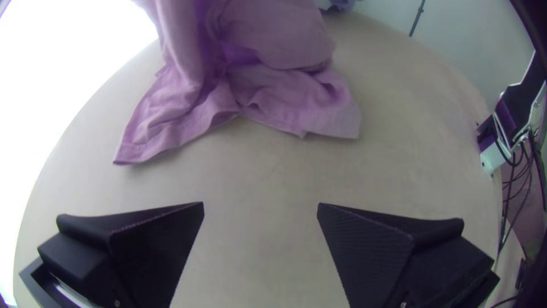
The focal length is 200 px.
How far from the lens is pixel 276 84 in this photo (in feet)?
0.678

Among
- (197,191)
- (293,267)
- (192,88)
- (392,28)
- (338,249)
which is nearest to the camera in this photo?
(338,249)

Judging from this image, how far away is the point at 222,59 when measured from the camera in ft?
0.648

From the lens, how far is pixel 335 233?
8.8cm

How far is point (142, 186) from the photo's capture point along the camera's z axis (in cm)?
16.9

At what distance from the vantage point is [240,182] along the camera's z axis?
170mm

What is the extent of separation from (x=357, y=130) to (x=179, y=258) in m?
0.191

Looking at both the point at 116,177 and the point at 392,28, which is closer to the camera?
the point at 116,177

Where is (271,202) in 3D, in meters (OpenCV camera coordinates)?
(0.010, 0.037, 0.162)

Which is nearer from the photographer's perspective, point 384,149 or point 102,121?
point 384,149

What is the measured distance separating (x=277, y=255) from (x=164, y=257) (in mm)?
100

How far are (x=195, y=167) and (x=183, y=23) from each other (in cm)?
13.9

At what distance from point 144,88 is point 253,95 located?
0.169m

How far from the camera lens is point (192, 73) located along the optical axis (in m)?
0.182

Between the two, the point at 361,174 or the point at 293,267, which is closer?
the point at 293,267

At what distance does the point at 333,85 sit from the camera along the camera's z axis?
0.202m

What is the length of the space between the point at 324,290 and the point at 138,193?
0.626 feet

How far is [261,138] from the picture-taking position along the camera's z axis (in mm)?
189

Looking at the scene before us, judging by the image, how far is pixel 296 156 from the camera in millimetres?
179

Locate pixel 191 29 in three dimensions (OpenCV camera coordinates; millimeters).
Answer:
(-65, -121, 150)

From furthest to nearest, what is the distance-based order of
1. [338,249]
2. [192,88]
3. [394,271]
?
[192,88] → [338,249] → [394,271]

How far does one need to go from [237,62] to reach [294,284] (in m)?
0.230

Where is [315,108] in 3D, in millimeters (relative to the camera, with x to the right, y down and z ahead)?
(58, -51, 192)
